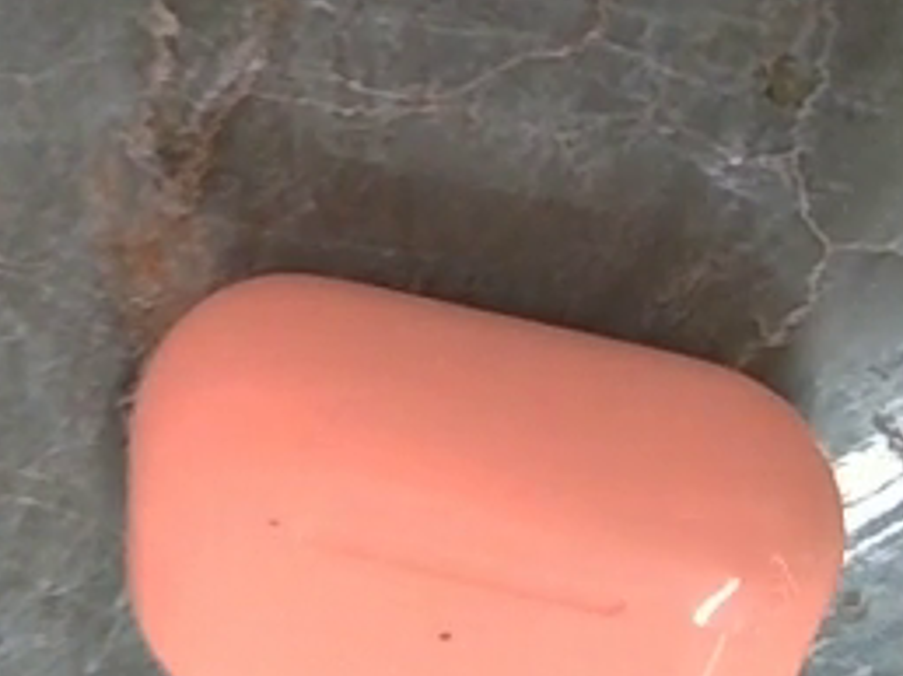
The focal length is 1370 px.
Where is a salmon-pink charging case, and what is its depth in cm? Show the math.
Location: (523, 558)
Edge pixels: (130, 457), (813, 628)
Apparent size = √((813 - 130)² + (628 - 457)²) = 704 px
Actual size ≈ 5.8 cm
Depth = focal length · actual size / apparent size = 1370 · 5.8 / 704 = 11.3 cm
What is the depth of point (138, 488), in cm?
11.9
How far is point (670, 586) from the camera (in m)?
0.106
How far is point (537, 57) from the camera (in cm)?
11.0
